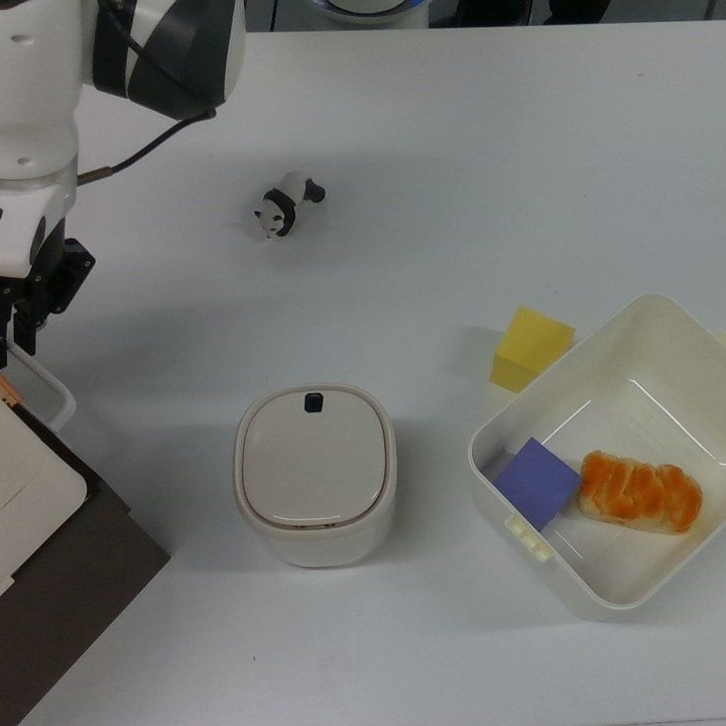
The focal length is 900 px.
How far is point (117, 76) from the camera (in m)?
0.597
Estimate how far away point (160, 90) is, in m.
0.600
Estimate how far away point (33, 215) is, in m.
0.572
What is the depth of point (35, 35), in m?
0.498
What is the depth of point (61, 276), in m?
0.727
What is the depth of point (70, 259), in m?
0.716
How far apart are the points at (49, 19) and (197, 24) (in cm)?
10.5
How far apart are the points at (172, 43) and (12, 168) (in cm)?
12.8
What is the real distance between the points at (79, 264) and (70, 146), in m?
0.157
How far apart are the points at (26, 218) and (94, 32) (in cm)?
12.6
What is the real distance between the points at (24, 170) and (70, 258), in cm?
16.2
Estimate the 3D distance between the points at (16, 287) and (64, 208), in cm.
11.1
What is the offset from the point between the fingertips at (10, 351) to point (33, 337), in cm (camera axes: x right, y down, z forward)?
2.4, -1.2, -1.0
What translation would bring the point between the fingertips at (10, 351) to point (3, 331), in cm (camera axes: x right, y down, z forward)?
1.6, -1.5, -4.6
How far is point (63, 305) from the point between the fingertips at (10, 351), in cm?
6.4
